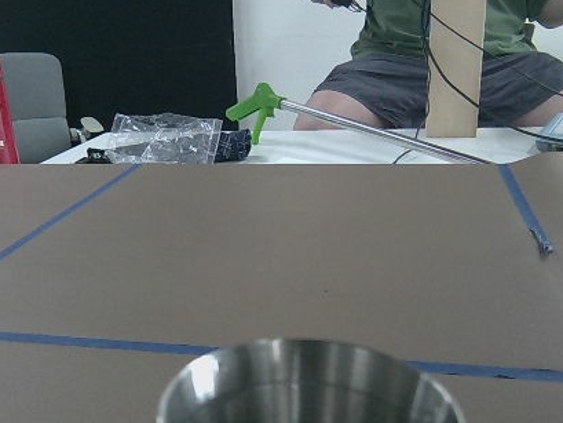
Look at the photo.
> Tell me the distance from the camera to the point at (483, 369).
0.319 metres
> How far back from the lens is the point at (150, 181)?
0.683 metres
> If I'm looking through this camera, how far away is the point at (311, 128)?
1.417 metres
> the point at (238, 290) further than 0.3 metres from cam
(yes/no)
yes
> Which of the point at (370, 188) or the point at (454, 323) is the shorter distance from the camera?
the point at (454, 323)
